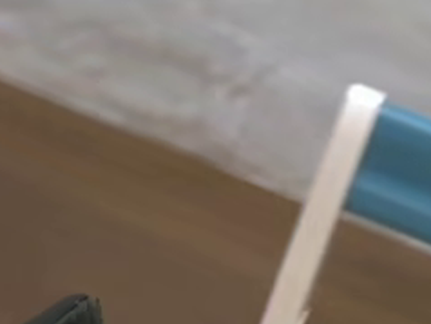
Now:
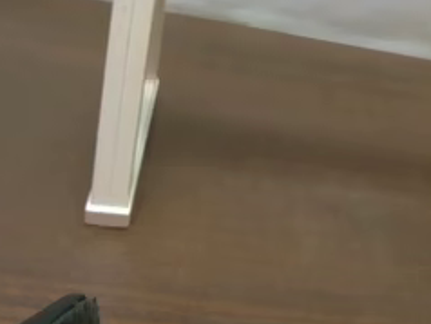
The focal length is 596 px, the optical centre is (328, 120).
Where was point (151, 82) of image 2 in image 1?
[301, 318]
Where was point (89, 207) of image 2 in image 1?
out of view
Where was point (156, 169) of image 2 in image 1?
out of view
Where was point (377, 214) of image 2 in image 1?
out of view
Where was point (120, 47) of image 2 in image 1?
out of view
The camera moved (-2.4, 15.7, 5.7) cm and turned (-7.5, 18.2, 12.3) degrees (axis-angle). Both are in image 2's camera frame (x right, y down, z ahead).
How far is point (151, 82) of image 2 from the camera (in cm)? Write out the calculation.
In image 1: (301, 318)
Lens distortion: small
Without the rotation = (301, 318) rotated by (7.5, -18.2, -12.3) degrees = (144, 265)
Disparity in y = 265 - 82 = 183 px
Pixels from centre = 265 - 120 = 145 px
Depth = (focal length · move down - pixels from centre · move ahead) / disparity = (596 · 15.7 - 145 · 5.7) / 183 = (9357.2 - 826.5) / 183 = 8530.7 / 183 = 46.6 cm
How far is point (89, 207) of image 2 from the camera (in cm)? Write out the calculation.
In image 1: out of view, so can't triangulate
Estimated depth ≈ 34.6 cm
